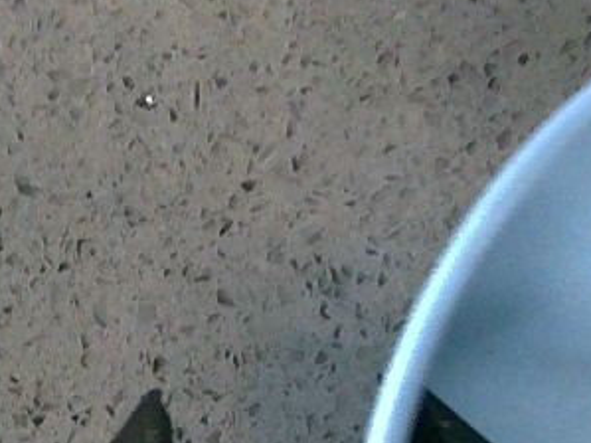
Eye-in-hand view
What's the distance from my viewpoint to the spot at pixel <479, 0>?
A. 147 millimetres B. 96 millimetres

A

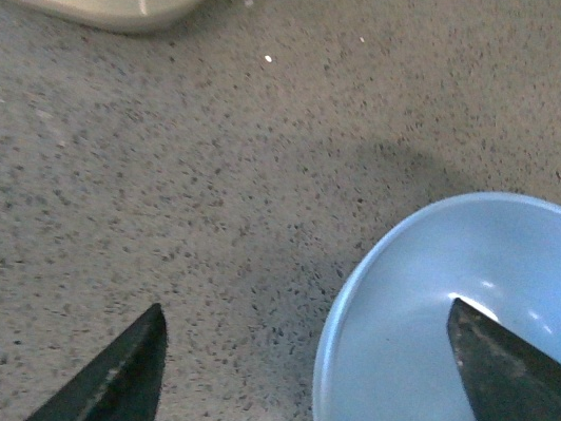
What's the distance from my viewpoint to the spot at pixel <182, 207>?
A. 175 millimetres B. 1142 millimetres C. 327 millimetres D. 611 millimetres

A

